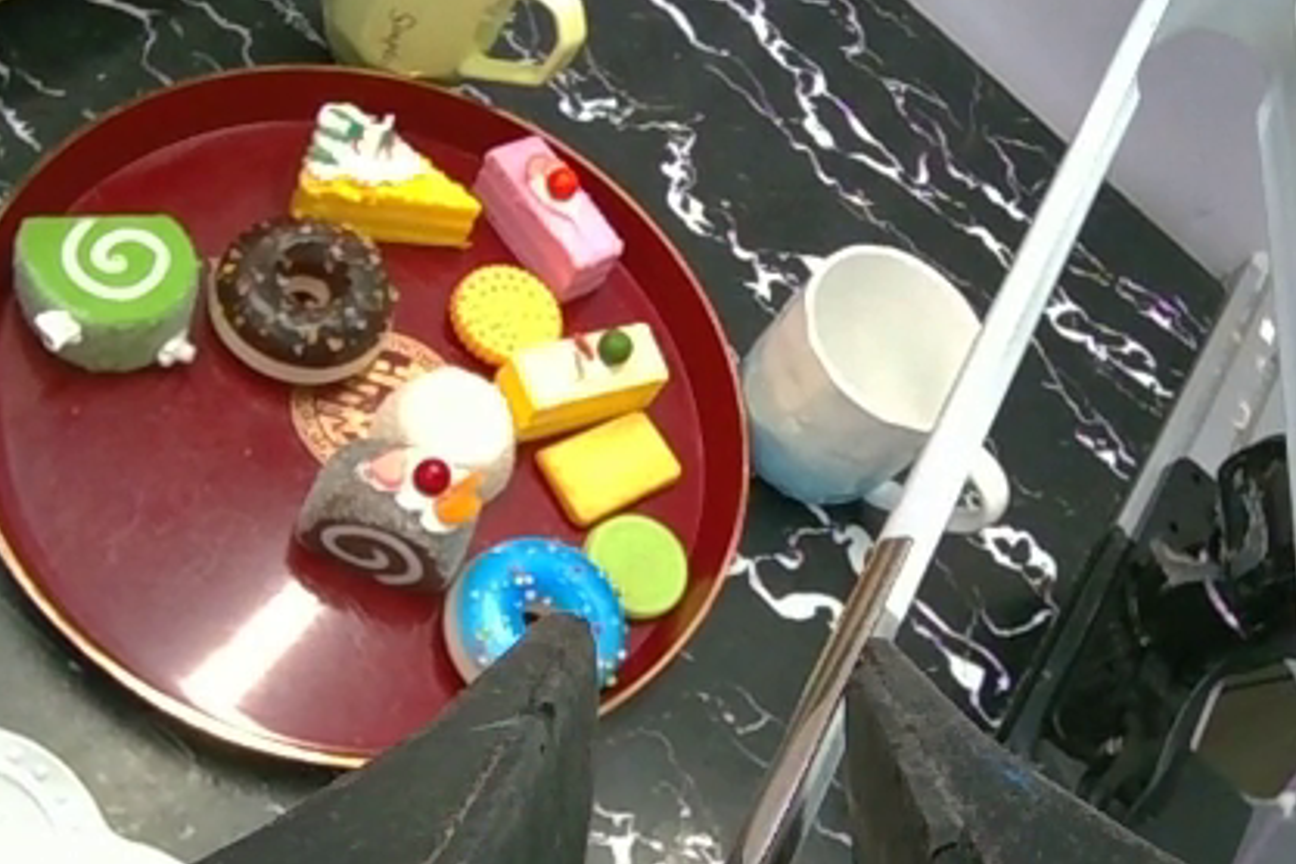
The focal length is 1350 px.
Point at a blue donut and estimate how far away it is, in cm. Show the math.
Pixel: (526, 579)
Opposite edges: (445, 606), (619, 614)
Apparent size = sqrt((619 - 445)^2 + (614 - 606)^2) = 174 px
True size ≈ 6.5 cm
Depth = focal length * true size / apparent size = 1350 * 6.5 / 174 = 50.4 cm
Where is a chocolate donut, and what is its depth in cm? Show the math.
Pixel: (299, 278)
Opposite edges: (214, 272), (385, 329)
Apparent size = sqrt((385 - 214)^2 + (329 - 272)^2) = 180 px
True size ≈ 6.5 cm
Depth = focal length * true size / apparent size = 1350 * 6.5 / 180 = 48.8 cm
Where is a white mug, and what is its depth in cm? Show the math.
Pixel: (856, 355)
Opposite edges: (787, 495), (907, 256)
Apparent size = sqrt((907 - 787)^2 + (495 - 256)^2) = 267 px
True size ≈ 11.5 cm
Depth = focal length * true size / apparent size = 1350 * 11.5 / 267 = 58.1 cm
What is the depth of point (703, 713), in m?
0.547
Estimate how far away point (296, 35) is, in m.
0.599
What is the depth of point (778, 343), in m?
0.561
